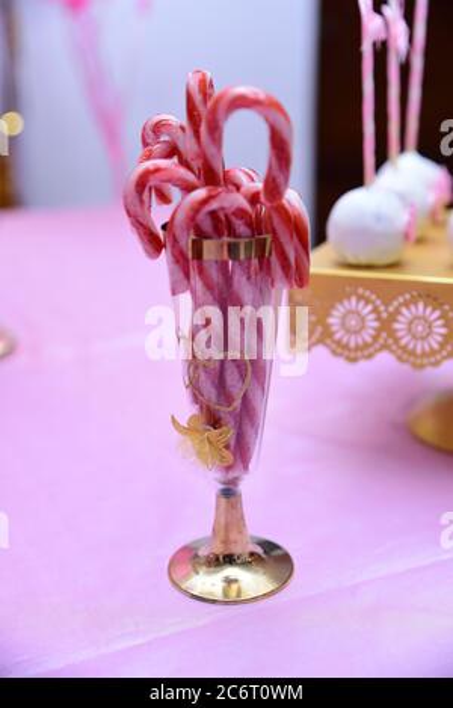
**The bundle of candy canes at pixel (221, 219) — depth (m)? Return JSON.**
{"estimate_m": 0.538}

**In the actual world, the gold decorative stand at pixel (230, 560) is how far from the candy cane at pixel (209, 287) (m)? Return JSON.**
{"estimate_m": 0.142}

**If I'm looking through this camera, how far away is the red and white striped candy cane at pixel (258, 367) (m)? Return JSON.**
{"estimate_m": 0.566}

